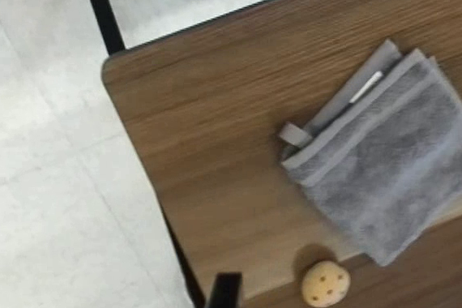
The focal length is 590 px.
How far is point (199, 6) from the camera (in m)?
1.092
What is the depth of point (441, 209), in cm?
64.3
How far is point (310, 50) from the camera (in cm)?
54.2
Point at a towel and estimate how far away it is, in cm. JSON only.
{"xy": [395, 158], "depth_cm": 60.5}
